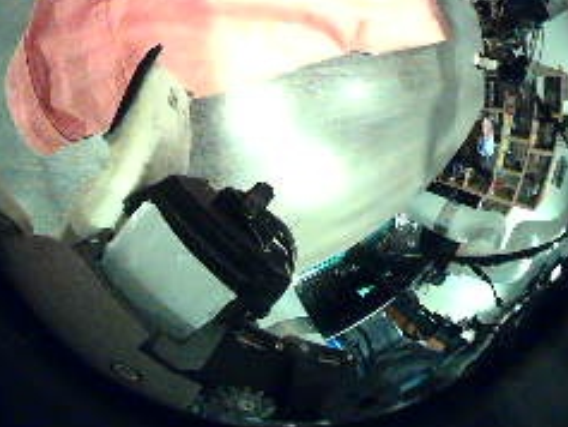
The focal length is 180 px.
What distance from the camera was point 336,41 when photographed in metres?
0.116

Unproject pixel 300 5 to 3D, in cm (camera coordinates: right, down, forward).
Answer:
(1.6, -16.7, 8.2)

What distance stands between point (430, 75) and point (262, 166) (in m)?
0.344

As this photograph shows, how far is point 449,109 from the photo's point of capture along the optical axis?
288 millimetres

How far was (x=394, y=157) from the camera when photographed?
0.870 ft

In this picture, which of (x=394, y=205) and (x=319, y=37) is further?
(x=394, y=205)

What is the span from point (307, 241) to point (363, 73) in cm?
24.0

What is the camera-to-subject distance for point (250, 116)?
0.151 metres

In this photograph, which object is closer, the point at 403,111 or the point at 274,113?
the point at 274,113

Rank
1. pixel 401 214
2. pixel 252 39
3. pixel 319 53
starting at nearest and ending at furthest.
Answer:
pixel 252 39
pixel 319 53
pixel 401 214

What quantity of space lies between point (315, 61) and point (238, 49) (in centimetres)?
7.6

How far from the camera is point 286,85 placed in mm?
143

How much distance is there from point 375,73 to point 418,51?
0.131m

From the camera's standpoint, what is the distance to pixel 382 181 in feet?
0.924

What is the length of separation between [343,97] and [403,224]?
53.3 centimetres

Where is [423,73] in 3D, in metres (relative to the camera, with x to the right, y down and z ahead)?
(0.253, -0.200, 0.199)

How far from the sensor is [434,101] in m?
0.250

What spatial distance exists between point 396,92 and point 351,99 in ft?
0.313

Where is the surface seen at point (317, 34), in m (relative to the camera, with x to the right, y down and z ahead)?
(0.033, -0.153, 0.106)

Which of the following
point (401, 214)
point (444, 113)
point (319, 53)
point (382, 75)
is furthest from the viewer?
point (401, 214)

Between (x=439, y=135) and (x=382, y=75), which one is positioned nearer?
(x=382, y=75)

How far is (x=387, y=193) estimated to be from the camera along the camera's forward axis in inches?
12.05

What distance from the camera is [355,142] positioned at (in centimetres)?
21.5
